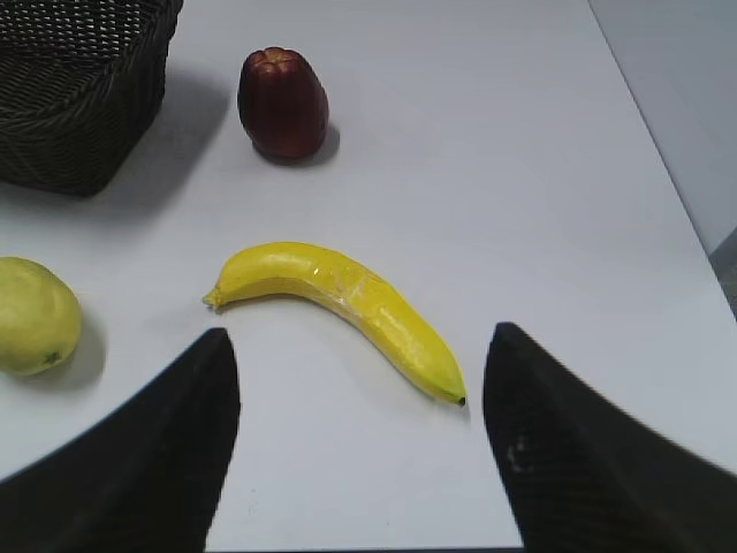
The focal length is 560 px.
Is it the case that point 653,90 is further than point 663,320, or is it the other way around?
point 653,90

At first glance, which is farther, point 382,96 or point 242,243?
point 382,96

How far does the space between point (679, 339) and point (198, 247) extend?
1.088 ft

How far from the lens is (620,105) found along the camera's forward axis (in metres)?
0.521

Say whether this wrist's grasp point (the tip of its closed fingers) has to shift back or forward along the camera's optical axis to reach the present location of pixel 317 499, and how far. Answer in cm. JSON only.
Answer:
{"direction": "forward", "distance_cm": 18.0}

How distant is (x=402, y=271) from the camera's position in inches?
15.64

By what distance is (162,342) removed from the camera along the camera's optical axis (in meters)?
0.354

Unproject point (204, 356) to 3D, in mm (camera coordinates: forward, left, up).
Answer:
(104, 30, -18)

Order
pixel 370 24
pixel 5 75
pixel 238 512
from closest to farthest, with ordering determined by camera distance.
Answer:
1. pixel 238 512
2. pixel 5 75
3. pixel 370 24

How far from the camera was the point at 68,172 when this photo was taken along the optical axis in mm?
396

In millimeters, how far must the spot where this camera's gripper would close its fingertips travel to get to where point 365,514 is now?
208

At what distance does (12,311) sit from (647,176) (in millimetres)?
455

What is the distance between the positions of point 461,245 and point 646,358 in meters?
0.141

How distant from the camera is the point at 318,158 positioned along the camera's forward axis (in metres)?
0.467

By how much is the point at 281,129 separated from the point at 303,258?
0.409 ft

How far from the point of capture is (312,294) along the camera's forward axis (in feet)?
1.170

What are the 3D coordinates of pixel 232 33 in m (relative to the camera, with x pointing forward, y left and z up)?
(0.574, 0.140, 0.224)

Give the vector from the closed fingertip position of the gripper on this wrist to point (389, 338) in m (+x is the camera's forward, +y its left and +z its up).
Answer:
(0.211, -0.012, -0.023)

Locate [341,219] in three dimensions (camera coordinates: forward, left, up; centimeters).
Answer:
(42.6, 2.2, 2.7)

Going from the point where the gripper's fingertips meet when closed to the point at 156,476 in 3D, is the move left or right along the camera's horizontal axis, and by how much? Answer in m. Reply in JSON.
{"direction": "left", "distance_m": 0.029}

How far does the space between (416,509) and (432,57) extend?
1.385 feet

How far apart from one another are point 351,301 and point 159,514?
26.6 cm

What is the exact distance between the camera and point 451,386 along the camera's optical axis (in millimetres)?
317

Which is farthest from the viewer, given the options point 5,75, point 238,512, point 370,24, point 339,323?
point 370,24

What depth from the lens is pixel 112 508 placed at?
6.6 cm

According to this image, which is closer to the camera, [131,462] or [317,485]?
[131,462]

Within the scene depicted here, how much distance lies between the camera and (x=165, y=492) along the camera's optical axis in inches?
3.25
